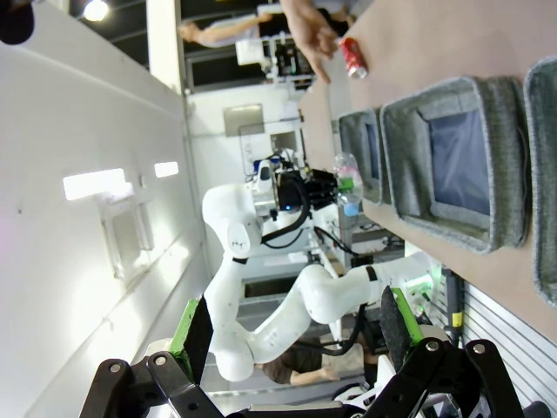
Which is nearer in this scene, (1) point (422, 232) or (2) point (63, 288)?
(1) point (422, 232)

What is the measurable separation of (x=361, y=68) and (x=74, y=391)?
249.7 centimetres

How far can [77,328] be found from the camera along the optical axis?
6.425ft

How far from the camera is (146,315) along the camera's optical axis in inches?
125.28

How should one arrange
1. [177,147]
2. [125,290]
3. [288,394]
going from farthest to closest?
[177,147], [288,394], [125,290]

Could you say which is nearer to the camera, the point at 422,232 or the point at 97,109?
the point at 422,232

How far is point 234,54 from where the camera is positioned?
6.12m

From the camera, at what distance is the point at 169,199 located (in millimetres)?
4582

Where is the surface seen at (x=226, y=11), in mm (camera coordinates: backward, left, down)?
(-5446, 1002, -4138)

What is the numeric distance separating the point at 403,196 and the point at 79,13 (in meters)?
5.90

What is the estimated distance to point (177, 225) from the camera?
4.81 meters

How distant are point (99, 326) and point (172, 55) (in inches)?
212.48

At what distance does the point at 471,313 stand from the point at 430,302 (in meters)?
0.16

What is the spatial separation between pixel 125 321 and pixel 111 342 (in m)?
0.35

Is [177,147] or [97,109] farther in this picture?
[177,147]

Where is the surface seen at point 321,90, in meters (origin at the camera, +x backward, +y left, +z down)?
(-1.817, -0.272, -0.770)

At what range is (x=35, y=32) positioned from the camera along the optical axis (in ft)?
4.97

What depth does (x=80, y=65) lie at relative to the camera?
2.24 metres

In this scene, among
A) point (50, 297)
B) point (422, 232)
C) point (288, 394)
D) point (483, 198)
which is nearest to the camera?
point (483, 198)

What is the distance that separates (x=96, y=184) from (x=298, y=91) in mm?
4703

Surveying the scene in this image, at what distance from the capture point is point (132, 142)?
3.46 metres

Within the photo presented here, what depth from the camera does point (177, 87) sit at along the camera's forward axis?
5.66 metres

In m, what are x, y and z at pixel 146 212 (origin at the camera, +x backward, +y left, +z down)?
(-3.474, 1.494, -0.054)
